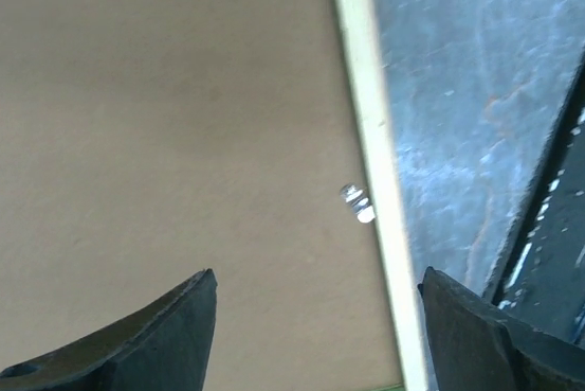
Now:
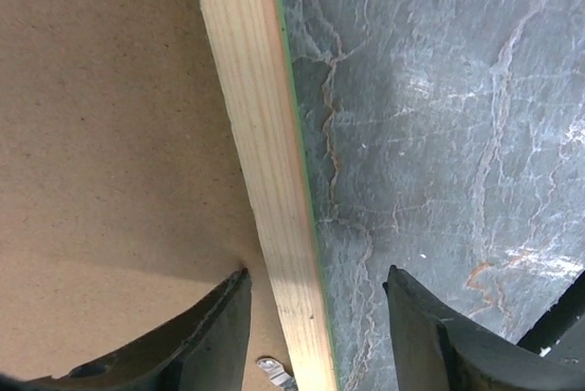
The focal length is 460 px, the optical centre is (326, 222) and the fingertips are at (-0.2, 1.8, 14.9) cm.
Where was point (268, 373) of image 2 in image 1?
[349, 202]
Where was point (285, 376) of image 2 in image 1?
[363, 208]
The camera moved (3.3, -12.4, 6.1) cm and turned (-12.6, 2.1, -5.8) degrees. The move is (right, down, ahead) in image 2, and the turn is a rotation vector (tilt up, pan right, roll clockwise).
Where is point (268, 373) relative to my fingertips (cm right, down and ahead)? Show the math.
Match in image 1: (349, 202)
Lens distortion: small
Without the rotation = (349, 202) rotated by (12.6, -2.1, 5.8) degrees = (340, 100)
Parallax in y = 100 − 373 = -273 px
Pixels from centre = 100 − 222 = -122 px
Depth = (focal length × move down − pixels from centre × move ahead) ÷ parallax = (460 × (-12.4) − (-122) × 6.1) ÷ (-273) = (-5704 − (-744.2)) ÷ (-273) = -4959.8 ÷ (-273) = 18.2 cm
Right of the camera = (x − centre x) × depth ÷ focal length = (268 − 326) × 18.2 ÷ 460 = -2.3 cm
Down from the camera = (y − centre y) × depth ÷ focal length = (373 − 222) × 18.2 ÷ 460 = 6.0 cm
Offset = (right, down, depth) − fingertips = (-2.3, 6.0, 18.2) − (-0.2, 1.8, 14.9) = (-2.1, 4.2, 3.3) cm
Between the fingers? no
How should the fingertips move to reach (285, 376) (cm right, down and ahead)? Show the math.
Match in image 1: (363, 208)
Lens distortion: small
Without the rotation = (363, 208) rotated by (12.6, -2.1, 5.8) degrees = (353, 108)
Parallax in y = 108 − 376 = -268 px
Pixels from centre = 108 − 222 = -114 px
Depth = (focal length × move down − pixels from centre × move ahead) ÷ parallax = (460 × (-12.4) − (-114) × 6.1) ÷ (-268) = (-5704 − (-695.4)) ÷ (-268) = -5008.6 ÷ (-268) = 18.7 cm
Right of the camera = (x − centre x) × depth ÷ focal length = (285 − 326) × 18.7 ÷ 460 = -1.7 cm
Down from the camera = (y − centre y) × depth ÷ focal length = (376 − 222) × 18.7 ÷ 460 = 6.3 cm
Offset = (right, down, depth) − fingertips = (-1.7, 6.3, 18.7) − (-0.2, 1.8, 14.9) = (-1.5, 4.5, 3.8) cm
Between the fingers? no
